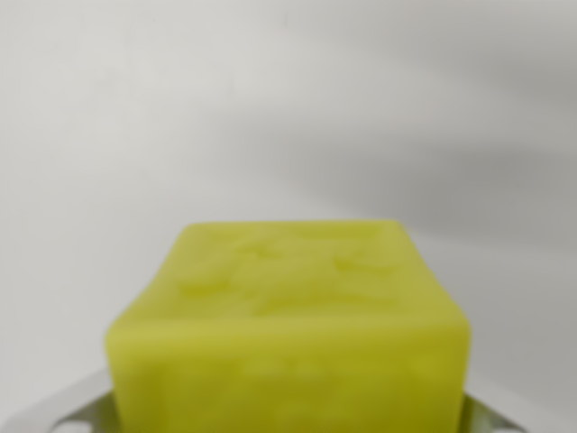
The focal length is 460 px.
Question: So how far away from us is the spot at (348, 100) in this picture? Use cm. No need to be exact. Write numbers in words.
Answer: twenty-seven centimetres

Question: How far away from the viewer does the spot at (520, 30) sit? Use cm. No need to be exact. Write numbers in words.
Answer: twenty-six centimetres

Question: Please report the distance between the lens and the spot at (268, 66). Use cm. No need to be exact. Write numbers in words.
Answer: twenty-six centimetres

Question: Tell me the distance from the viewpoint to the spot at (435, 45). Use cm. No need to be exact. Write numbers in words.
Answer: twenty-six centimetres

Question: Report the depth value at the spot at (85, 88). Use cm. No need to be exact. Write numbers in words.
Answer: twenty-seven centimetres

Question: depth from camera for the spot at (32, 36)
Use cm. No need to be exact. Write numbers in words.
Answer: twenty-six centimetres

